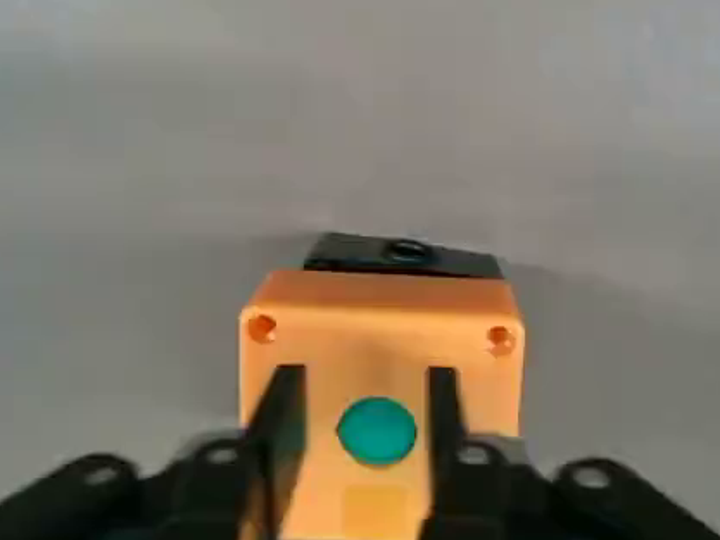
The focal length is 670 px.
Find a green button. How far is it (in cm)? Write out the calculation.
Position in the image: (378, 430)
Opposite edges: (377, 397), (377, 466)
Size in the image = 466 - 397 = 69 px
True size ~ 1.9 cm
Distance = focal length * true size / size in the image = 670 * 1.9 / 69 = 18.4 cm
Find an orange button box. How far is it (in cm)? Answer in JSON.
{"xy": [380, 356], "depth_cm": 17.9}
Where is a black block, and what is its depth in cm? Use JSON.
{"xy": [401, 254], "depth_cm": 23.9}
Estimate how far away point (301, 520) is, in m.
0.184
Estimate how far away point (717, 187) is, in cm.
25.1
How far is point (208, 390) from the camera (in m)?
0.269
